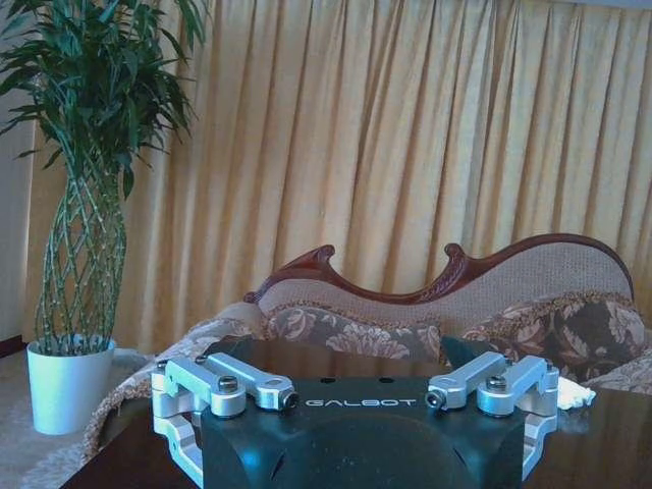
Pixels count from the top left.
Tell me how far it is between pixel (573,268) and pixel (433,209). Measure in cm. Just about 78.2 cm.
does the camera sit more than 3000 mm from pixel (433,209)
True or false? false
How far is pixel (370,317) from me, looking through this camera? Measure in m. Depth: 1.663 m.
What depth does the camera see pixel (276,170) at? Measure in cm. Close to 230.2 cm.
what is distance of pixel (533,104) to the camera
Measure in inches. Depth: 88.3 in.
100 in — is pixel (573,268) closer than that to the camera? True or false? true
